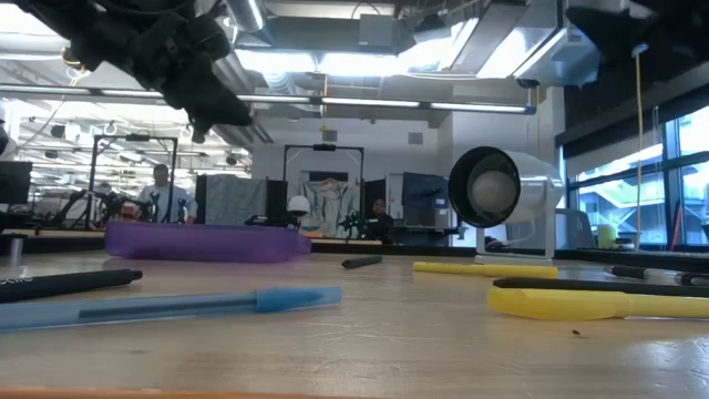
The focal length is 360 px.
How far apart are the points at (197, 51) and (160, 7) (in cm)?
6.8
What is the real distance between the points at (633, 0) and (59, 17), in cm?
59.2
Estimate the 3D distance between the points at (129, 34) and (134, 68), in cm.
3.9
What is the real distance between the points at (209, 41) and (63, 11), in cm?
15.3
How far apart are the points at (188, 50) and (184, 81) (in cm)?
3.7
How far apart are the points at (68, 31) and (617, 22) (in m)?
0.63
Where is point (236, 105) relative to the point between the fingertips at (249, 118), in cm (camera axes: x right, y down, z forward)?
-1.1, -1.0, -1.6
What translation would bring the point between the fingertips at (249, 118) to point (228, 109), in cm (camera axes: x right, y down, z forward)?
-1.8, -0.6, -1.9
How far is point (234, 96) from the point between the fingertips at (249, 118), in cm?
2.9
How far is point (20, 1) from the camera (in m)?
0.40
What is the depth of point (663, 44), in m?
0.37
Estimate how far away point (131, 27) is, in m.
0.42
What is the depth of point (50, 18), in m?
0.40
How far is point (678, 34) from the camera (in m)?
0.35
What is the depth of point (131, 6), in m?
0.43
